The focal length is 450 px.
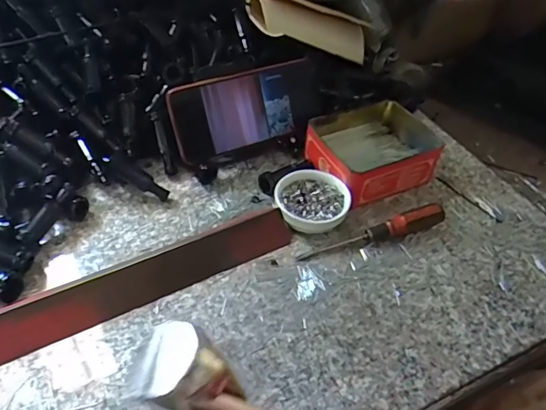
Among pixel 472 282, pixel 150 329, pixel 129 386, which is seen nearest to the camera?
pixel 129 386

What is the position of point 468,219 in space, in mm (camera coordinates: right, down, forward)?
(206, 15, 476)

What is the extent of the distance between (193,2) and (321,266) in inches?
14.80

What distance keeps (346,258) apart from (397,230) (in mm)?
56

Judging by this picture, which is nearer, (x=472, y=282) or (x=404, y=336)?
(x=404, y=336)

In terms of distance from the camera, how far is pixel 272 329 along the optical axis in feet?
1.213

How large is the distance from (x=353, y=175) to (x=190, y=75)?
0.218 m

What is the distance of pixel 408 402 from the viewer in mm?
335

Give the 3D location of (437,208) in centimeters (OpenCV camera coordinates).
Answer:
(16.3, 0.3, 44.7)

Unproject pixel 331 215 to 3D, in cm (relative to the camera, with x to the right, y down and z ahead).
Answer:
(5.7, 1.0, 43.6)

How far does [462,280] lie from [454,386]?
10.5 cm

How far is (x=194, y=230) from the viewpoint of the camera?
1.445 ft

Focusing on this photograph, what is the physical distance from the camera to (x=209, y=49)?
1.752 feet

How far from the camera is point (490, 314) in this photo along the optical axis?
39.3cm

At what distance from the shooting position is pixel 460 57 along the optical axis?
78.0 centimetres

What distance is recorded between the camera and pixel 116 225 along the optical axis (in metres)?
0.438

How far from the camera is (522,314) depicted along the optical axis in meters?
0.394

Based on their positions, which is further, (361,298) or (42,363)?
(361,298)

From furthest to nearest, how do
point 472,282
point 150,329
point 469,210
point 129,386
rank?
point 469,210 > point 472,282 > point 150,329 > point 129,386

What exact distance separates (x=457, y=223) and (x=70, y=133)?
0.418 metres

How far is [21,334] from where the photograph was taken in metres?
0.339

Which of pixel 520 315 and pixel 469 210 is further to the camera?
pixel 469 210
